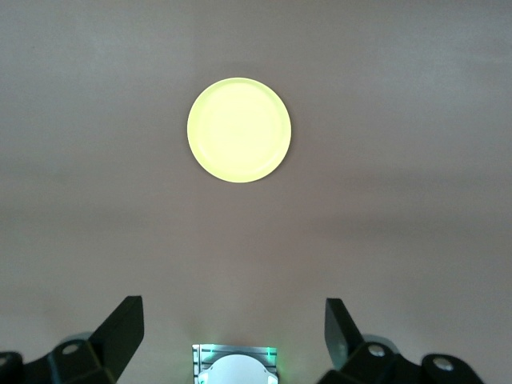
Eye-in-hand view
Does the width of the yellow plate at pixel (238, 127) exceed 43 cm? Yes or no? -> No
